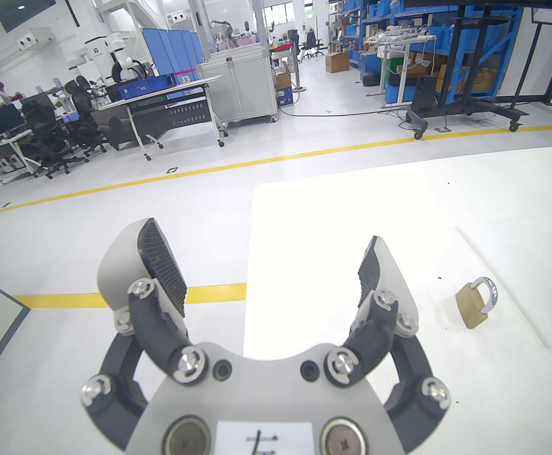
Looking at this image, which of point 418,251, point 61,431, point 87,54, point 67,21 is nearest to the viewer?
point 418,251

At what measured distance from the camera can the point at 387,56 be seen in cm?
280.5

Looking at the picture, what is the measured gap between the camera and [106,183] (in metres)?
2.35

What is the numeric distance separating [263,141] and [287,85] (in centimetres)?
186.0

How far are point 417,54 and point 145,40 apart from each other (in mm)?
4404

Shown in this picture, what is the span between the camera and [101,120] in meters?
2.75

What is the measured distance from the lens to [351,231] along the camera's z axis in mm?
366

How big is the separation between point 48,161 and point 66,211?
1.68 metres

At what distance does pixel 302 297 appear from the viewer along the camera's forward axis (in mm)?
298

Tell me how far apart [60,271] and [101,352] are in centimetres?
90.1

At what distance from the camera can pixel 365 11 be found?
365.6 centimetres

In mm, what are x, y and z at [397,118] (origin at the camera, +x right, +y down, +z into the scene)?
(1432, -1282, 2416)

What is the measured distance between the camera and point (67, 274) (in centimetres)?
137.7

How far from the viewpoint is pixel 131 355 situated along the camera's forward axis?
2.90 inches

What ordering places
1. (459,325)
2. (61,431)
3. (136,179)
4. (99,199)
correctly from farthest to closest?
(136,179) → (99,199) → (61,431) → (459,325)

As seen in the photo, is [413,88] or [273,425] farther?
[413,88]

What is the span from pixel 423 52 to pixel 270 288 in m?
3.46

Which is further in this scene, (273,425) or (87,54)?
(87,54)

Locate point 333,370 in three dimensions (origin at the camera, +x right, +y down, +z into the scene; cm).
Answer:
(1.6, 4.0, 5.7)

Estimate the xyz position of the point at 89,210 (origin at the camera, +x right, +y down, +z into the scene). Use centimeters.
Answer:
(-186.4, -17.4, 195.1)

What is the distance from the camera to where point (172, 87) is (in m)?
2.20

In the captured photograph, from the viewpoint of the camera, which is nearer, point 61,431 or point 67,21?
point 61,431

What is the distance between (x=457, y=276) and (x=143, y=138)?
370.5cm
